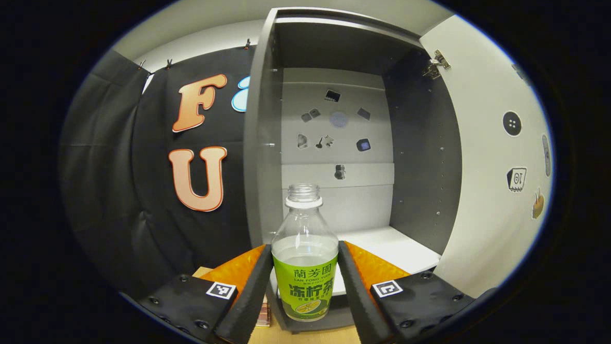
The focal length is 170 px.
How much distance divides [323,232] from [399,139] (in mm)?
448

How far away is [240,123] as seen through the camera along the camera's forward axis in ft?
2.061

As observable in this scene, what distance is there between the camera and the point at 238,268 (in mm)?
92

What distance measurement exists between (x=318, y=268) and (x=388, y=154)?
0.472 m

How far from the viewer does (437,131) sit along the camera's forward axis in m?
0.271

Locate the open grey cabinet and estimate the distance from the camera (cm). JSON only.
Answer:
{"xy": [418, 152], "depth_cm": 35.2}

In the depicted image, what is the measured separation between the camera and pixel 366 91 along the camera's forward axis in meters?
0.478

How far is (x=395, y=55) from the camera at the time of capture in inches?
12.37

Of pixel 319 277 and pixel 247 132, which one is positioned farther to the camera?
pixel 247 132

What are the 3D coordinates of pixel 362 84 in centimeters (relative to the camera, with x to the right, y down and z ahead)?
(20.0, -34.6, 47.6)

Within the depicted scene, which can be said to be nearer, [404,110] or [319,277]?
[319,277]

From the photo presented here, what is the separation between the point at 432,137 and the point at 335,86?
35.1cm

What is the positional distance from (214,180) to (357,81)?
2.290ft

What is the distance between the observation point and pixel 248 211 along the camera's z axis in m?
0.171

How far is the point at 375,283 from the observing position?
71 mm

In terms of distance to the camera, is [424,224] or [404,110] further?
[404,110]

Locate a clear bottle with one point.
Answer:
(304, 261)

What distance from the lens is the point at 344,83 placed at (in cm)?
47.4

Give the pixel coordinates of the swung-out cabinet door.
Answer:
[491,178]

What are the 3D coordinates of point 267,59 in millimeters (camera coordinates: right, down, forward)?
(-56, -189, 186)
